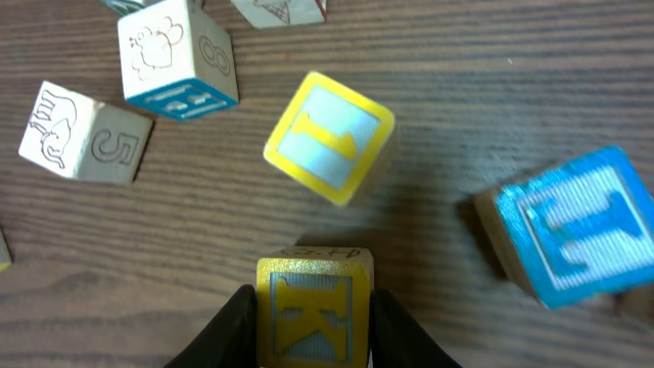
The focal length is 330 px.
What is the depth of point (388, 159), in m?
0.112
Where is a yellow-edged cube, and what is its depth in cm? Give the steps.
Pixel: (332, 141)
Edges: (308, 186), (362, 95)
Span in pixels = √((362 - 308)² + (186 - 95)²) = 106 px
Real span ≈ 3.0 cm
Depth = focal length · real span / span in pixels = 330 · 3.0 / 106 = 9.3 cm
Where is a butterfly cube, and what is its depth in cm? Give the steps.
Pixel: (568, 219)
Edges: (552, 169), (596, 292)
Span in pixels = √((596 - 552)² + (292 - 169)²) = 131 px
Real span ≈ 2.9 cm
Depth = focal length · real span / span in pixels = 330 · 2.9 / 131 = 7.3 cm
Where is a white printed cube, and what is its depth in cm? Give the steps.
Pixel: (176, 45)
Edges: (121, 67), (231, 53)
Span in pixels = √((231 - 121)² + (67 - 53)²) = 111 px
Real span ≈ 4.0 cm
Depth = focal length · real span / span in pixels = 330 · 4.0 / 111 = 11.9 cm
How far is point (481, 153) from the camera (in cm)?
11.1
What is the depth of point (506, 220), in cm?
8.0
